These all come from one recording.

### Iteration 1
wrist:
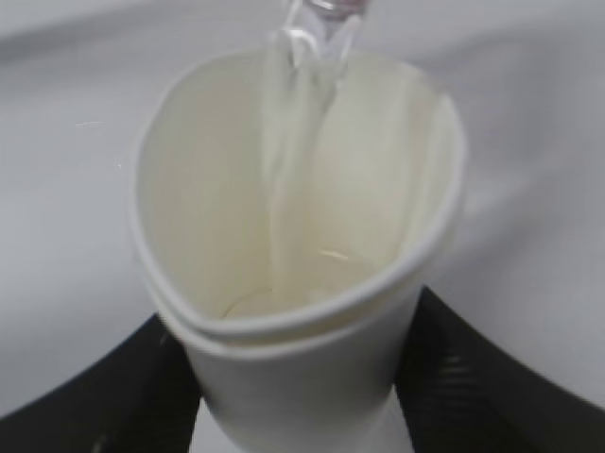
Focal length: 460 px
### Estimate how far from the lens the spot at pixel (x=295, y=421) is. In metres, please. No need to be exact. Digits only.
0.09

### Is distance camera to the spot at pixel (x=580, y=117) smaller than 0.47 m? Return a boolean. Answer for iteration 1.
True

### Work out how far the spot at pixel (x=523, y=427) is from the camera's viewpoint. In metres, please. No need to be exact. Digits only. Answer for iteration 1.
0.06


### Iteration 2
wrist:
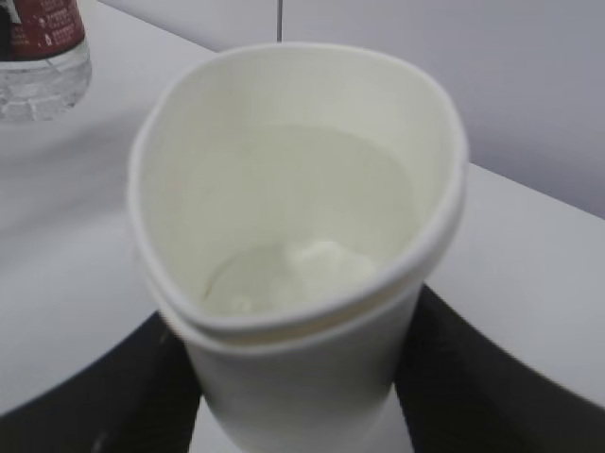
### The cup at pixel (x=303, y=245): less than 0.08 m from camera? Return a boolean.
False

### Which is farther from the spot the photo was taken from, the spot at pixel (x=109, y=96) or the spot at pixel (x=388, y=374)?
spot at pixel (x=109, y=96)

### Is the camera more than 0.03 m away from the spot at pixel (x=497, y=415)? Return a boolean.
True

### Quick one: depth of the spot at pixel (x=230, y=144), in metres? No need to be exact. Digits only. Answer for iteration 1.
0.11

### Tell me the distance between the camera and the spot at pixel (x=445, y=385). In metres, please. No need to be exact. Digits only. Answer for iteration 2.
0.08


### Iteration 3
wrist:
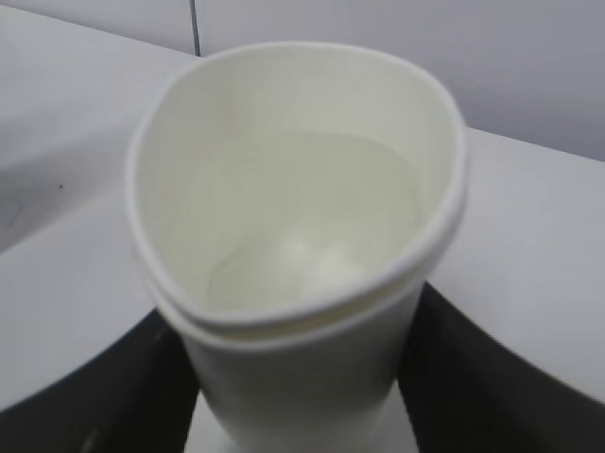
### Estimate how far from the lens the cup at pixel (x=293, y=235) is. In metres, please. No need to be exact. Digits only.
0.14

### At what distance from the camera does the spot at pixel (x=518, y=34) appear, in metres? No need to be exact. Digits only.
0.29

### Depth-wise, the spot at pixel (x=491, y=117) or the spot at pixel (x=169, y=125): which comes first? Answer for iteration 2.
spot at pixel (x=169, y=125)


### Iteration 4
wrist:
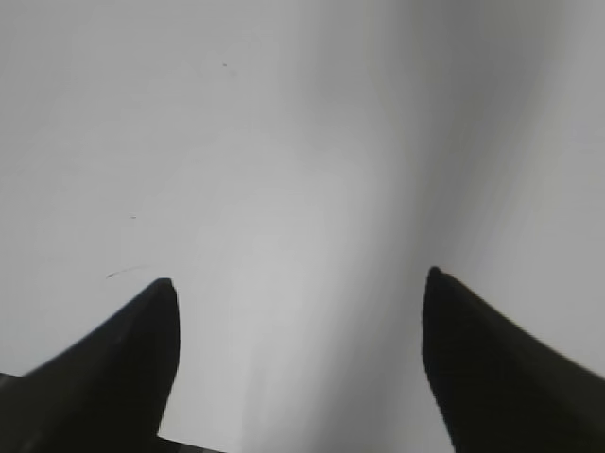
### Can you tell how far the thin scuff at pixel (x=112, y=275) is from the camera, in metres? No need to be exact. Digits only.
0.33

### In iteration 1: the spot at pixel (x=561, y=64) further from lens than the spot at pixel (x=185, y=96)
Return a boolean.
True

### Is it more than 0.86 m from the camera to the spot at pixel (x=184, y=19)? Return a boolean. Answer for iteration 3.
False

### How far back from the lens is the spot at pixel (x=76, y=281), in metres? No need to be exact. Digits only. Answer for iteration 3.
0.19

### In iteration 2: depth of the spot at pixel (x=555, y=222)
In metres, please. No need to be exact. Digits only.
0.30

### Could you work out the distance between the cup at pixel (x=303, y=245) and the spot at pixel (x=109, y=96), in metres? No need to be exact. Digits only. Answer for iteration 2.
0.35

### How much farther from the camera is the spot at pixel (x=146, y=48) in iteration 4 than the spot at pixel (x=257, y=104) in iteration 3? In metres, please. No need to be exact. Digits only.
0.17

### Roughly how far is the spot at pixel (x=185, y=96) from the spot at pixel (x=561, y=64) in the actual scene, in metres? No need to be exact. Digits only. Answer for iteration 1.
0.31

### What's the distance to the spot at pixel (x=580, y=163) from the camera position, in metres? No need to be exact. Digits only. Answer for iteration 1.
0.26

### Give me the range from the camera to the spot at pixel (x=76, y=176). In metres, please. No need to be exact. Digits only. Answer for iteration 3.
0.26

